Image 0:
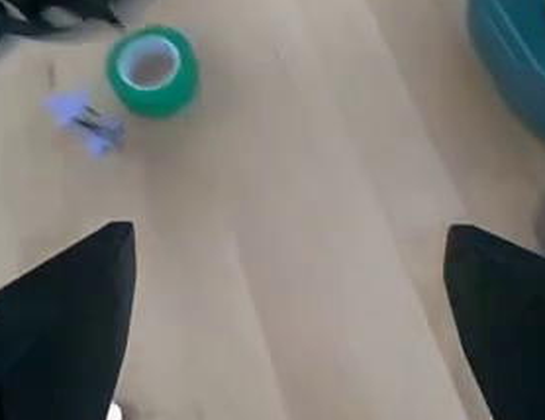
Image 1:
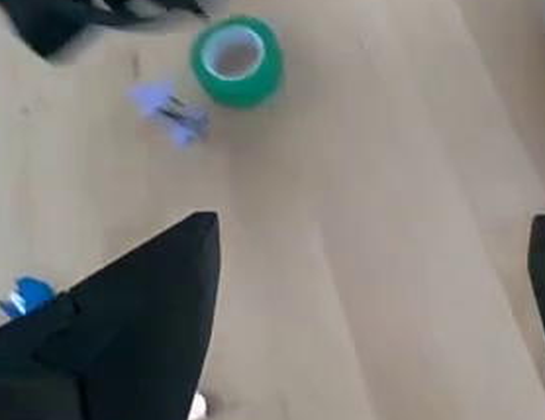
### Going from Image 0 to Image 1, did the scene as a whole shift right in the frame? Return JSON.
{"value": "yes"}

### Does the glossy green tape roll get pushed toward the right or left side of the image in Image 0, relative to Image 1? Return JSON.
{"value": "left"}

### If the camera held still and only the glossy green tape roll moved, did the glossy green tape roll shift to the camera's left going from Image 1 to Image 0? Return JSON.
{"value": "yes"}

